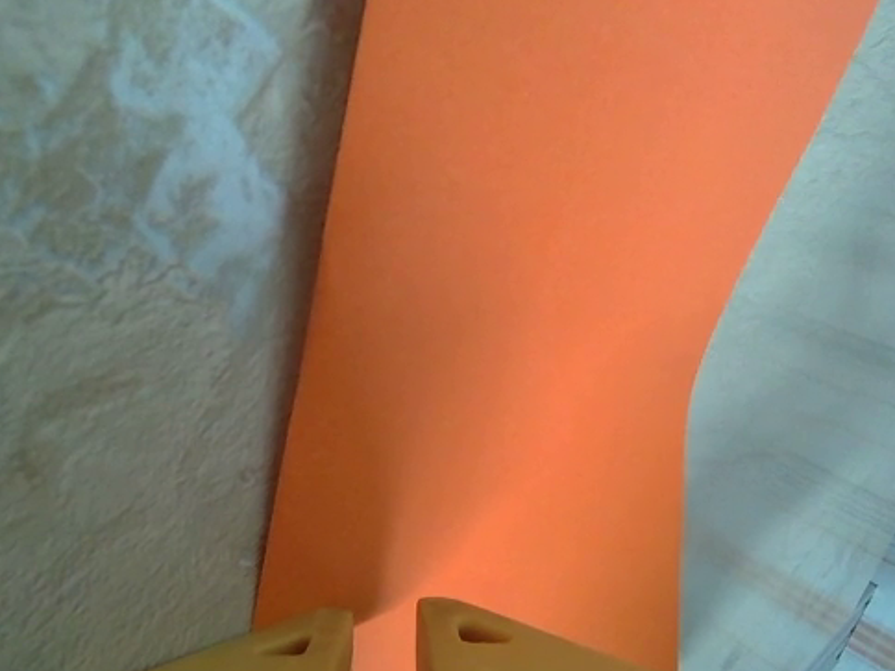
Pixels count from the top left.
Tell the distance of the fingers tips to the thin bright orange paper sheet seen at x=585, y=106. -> That's about 2.7 inches.
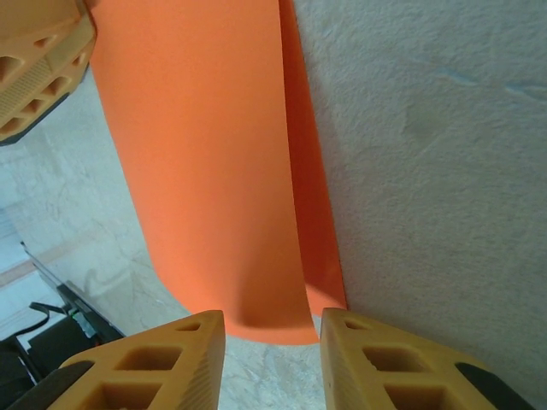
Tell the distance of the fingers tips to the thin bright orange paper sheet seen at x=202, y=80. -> That's about 2.7 inches.
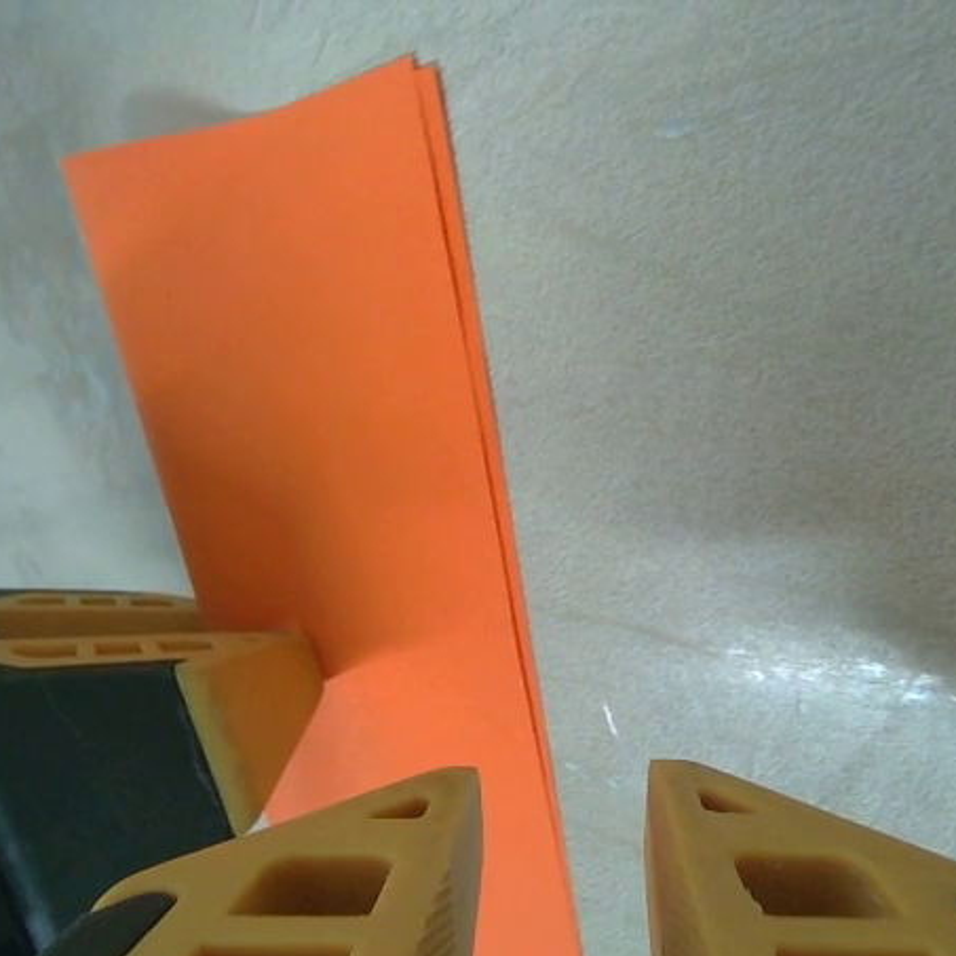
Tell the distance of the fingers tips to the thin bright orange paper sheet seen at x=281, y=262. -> That's about 4.4 inches.
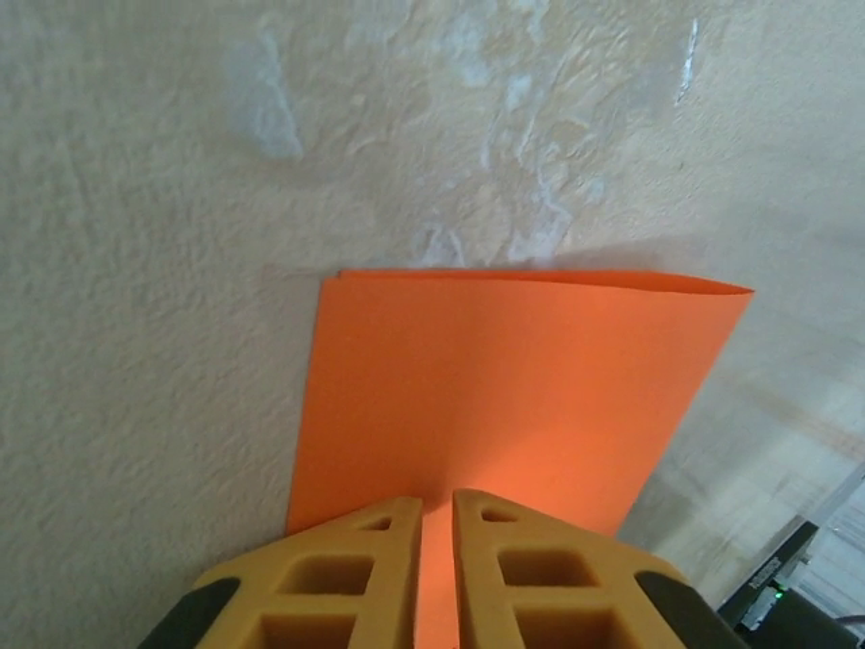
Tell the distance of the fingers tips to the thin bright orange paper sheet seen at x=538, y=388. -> That's about 1.2 inches.
